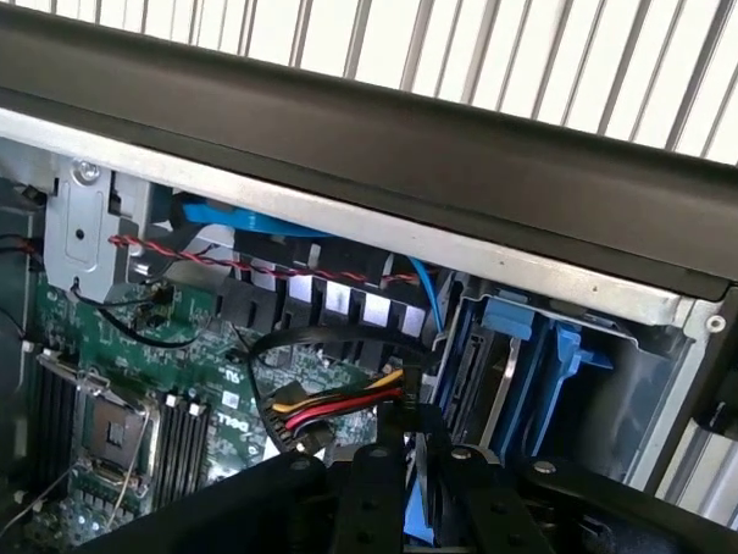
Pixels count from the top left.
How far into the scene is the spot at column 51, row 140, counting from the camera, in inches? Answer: about 7.2 inches
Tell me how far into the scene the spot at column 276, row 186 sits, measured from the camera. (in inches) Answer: about 6.4 inches
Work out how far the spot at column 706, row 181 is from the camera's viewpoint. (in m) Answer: about 0.132 metres
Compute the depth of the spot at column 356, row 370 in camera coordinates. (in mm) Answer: about 333 millimetres
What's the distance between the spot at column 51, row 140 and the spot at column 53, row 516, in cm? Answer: about 41.0 centimetres
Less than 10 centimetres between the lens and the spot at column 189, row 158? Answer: no
